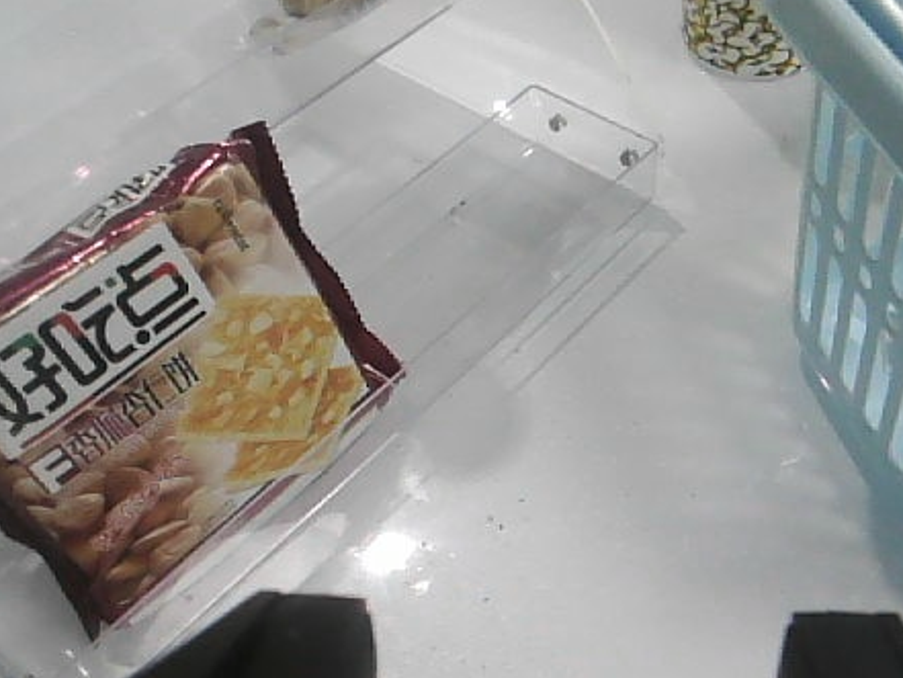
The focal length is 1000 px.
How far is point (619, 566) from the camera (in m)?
0.38
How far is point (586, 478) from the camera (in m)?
0.41
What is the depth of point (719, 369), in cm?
43.6
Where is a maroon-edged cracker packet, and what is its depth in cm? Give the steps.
Pixel: (170, 361)
Endpoints: (60, 234), (255, 508)
Span in pixels = sqrt((255 - 60)^2 + (508 - 234)^2) = 336 px
True span ≈ 11.3 cm
Distance from the camera = focal length * true span / span in pixels = 1000 * 11.3 / 336 = 33.6 cm
